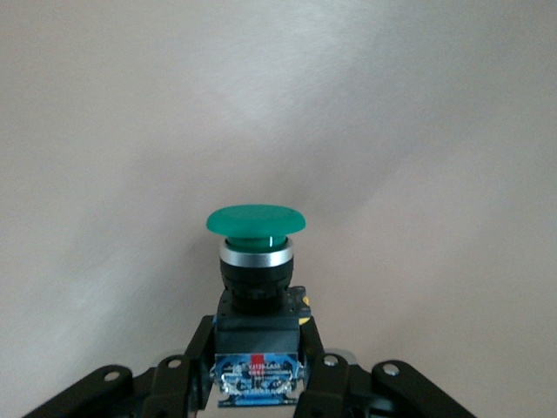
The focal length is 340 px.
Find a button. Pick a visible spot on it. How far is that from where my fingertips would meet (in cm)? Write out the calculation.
Where the fingertips would meet: pixel (258, 333), depth ≈ 16.4 cm
Button: pixel (256, 223), depth ≈ 12.6 cm
Ahead = object depth − fingertip depth = 12.6 − 16.4 = -3.8 cm
Right of the fingertips ≈ 0.2 cm
Down from the fingertips ≈ -5.5 cm
Distance = √(ahead² + right² + down²) = √((-3.8)² + 0.2² + (-5.5)²) = 6.7 cm
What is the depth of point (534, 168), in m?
0.254
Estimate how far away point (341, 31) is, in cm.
21.9
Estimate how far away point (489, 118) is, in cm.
24.1
